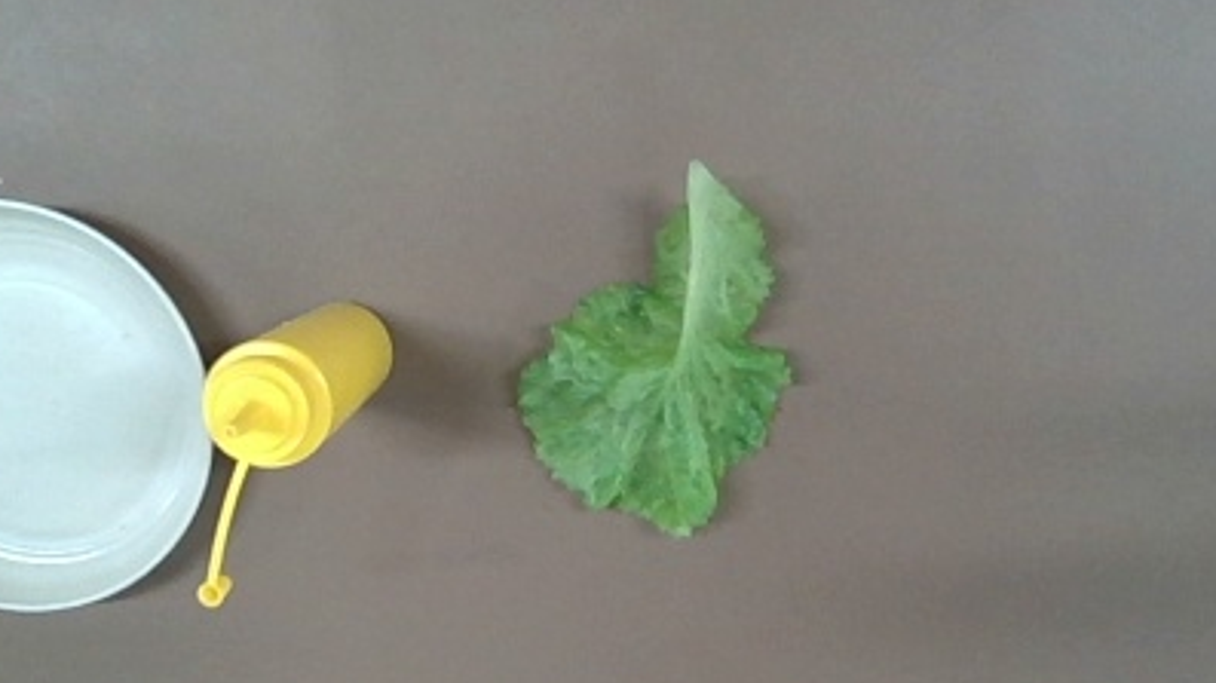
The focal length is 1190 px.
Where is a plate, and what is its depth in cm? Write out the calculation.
Pixel: (1, 375)
Edges: (6, 203), (6, 607)
Span in pixels = 607 - 203 = 404 px
Real span ~ 19.6 cm
Distance from the camera = focal length * real span / span in pixels = 1190 * 19.6 / 404 = 57.7 cm
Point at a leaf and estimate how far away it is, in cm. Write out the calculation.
Pixel: (647, 396)
Edges: (573, 492), (767, 263)
Span in pixels = sqrt((767 - 573)**2 + (492 - 263)**2) = 300 px
Real span ~ 14.1 cm
Distance from the camera = focal length * real span / span in pixels = 1190 * 14.1 / 300 = 55.9 cm
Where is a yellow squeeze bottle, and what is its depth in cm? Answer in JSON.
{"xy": [289, 384], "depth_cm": 41.9}
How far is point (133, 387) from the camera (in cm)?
56.9
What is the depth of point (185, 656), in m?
0.606
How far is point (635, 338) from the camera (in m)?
0.551
